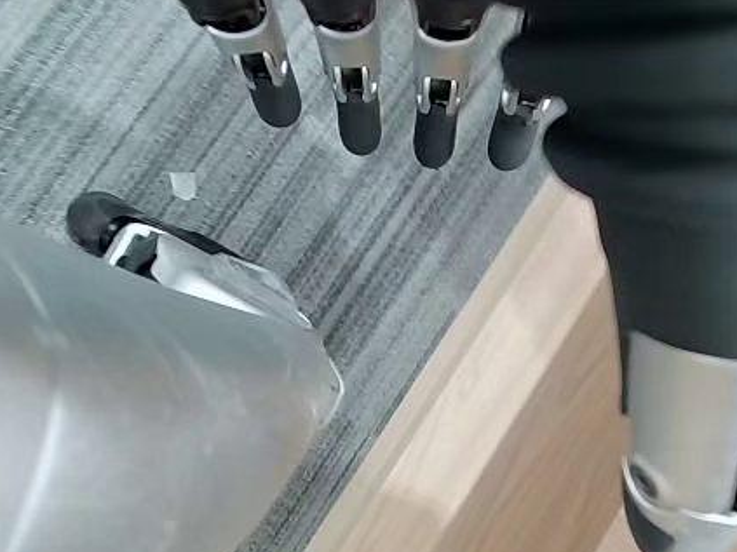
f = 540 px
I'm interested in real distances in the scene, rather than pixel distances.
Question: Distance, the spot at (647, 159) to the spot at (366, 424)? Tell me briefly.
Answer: About 60.9 centimetres.

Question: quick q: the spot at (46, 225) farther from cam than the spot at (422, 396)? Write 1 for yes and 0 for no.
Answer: 0

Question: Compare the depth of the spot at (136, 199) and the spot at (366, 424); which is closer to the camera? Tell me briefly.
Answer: The spot at (136, 199), I think.

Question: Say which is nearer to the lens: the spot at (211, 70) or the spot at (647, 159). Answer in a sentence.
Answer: That's the spot at (647, 159).

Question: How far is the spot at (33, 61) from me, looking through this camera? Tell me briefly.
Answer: Depth: 49.8 centimetres.

